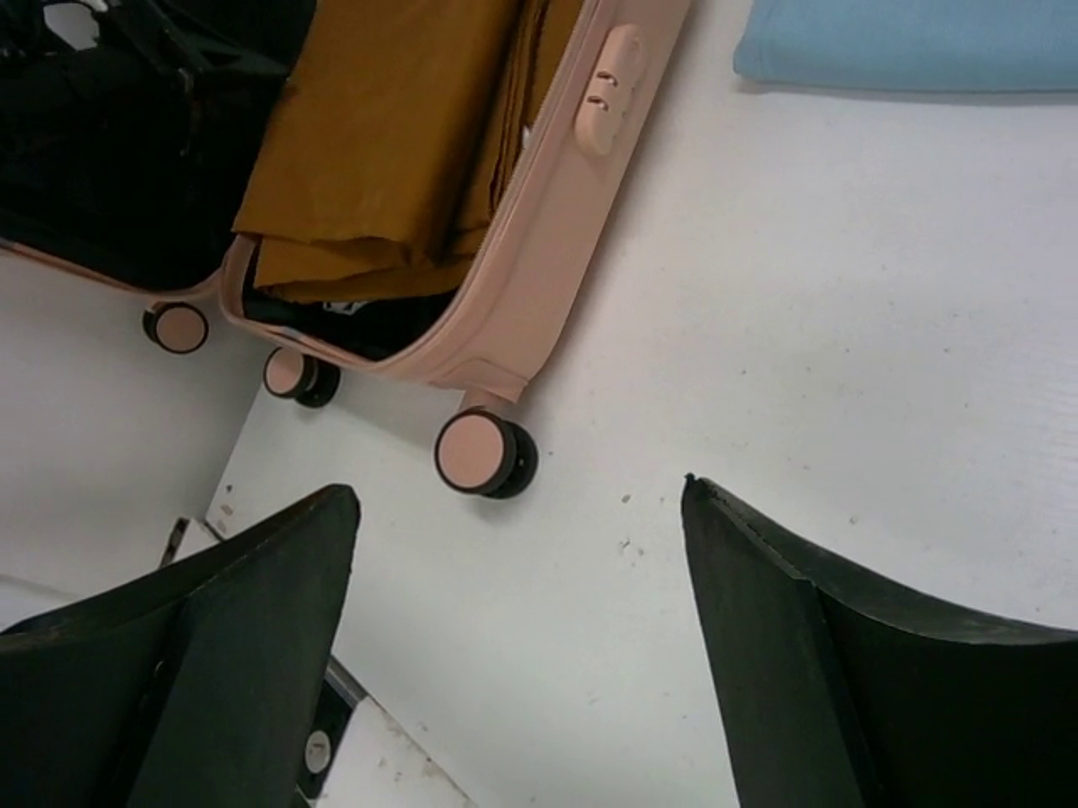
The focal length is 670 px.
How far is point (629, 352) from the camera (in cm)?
42.7
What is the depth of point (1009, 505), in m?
0.27
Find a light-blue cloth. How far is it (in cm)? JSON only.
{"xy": [960, 46], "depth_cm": 32.5}
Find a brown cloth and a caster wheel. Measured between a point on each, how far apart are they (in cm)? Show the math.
Brown cloth: at (391, 150), depth ≈ 42.3 cm
Caster wheel: at (484, 455), depth ≈ 41.5 cm
Difference across the image ≈ 20.3 cm
Depth difference = 42.3 - 41.5 = 0.8 cm
Total distance = sqrt(difference across the image^2 + depth difference^2) = sqrt(20.3^2 + 0.8^2) = 20.3 cm
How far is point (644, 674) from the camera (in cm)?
35.6
